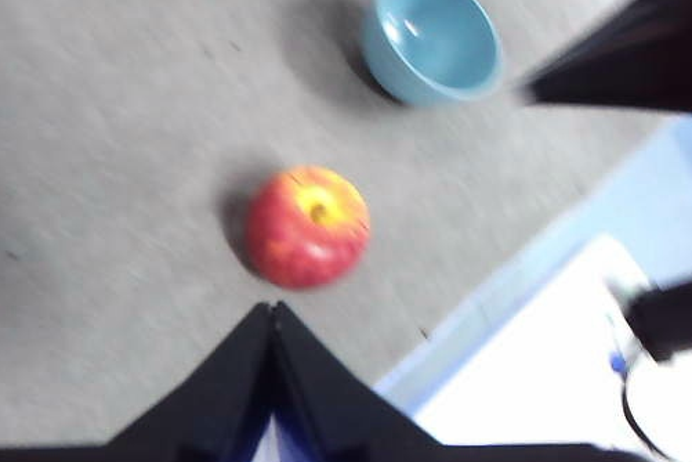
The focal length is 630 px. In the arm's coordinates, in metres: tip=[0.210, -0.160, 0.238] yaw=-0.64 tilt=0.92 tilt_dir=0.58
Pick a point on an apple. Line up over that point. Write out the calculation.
Apple: at (308, 226)
Spot straight below the gripper: (85, 444)
Offset right in the picture ≈ 0.110 m
Offset up in the picture ≈ 0.125 m
Picture right, in the arm's axes = (cos(yaw), sin(yaw)) = (cos(-0.64), sin(-0.64)) = (0.802, -0.597)
Picture up, in the arm's axes = (-sin(yaw), cos(yaw)) = (0.597, 0.802)
Move = offset right × picture right + offset up × picture up = 0.110 × (0.802, -0.597) + 0.125 × (0.597, 0.802) = (0.163, 0.035) m
Goal = tip + move = (0.210, -0.160) + (0.163, 0.035) = (0.373, -0.125) m
Length of the move = √(0.163² + 0.035²) = 0.167 m
Already lined up (within 0.02 m)? 0.167 ≥ 0.02, so no
